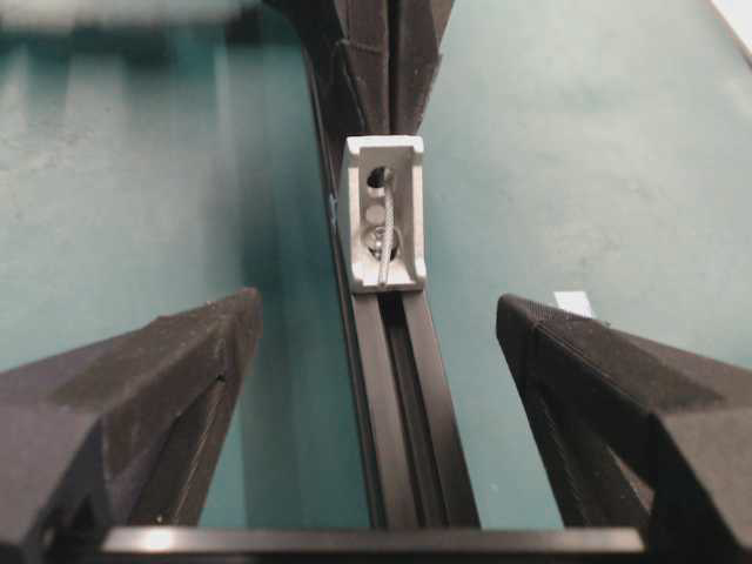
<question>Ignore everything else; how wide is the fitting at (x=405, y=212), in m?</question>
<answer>About 0.022 m.</answer>
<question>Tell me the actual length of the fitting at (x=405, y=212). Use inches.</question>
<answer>It measures roughly 1.5 in.</answer>
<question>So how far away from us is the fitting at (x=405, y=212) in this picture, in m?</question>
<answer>Estimated at 0.190 m.</answer>
